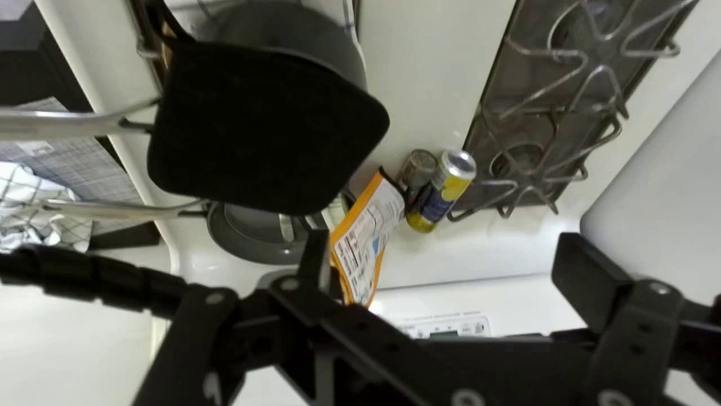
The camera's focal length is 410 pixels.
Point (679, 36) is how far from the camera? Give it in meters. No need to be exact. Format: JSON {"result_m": 0.49}
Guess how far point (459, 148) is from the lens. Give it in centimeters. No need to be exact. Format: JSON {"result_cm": 60}
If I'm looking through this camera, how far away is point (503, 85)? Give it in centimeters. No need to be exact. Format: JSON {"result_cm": 52}
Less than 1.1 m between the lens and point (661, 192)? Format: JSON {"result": true}
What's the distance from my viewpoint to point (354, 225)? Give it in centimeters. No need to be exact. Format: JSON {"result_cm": 50}
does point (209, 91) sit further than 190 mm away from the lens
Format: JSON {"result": true}
